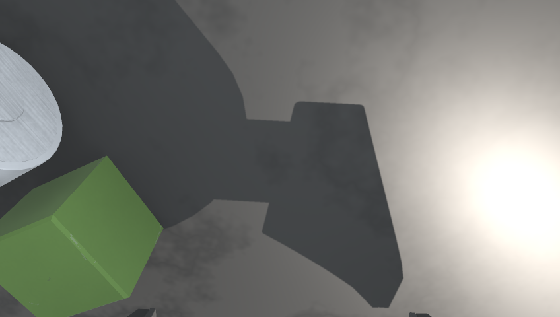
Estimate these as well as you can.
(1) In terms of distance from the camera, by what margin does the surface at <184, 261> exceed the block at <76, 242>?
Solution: 3.9 cm
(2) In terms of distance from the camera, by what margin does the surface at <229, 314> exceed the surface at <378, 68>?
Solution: 4.6 cm
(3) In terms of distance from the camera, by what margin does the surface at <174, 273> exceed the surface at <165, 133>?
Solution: 2.6 cm
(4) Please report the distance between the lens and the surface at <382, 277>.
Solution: 12.5 cm
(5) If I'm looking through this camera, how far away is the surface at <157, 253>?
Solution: 12.5 cm
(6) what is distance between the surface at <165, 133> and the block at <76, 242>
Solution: 3.4 cm
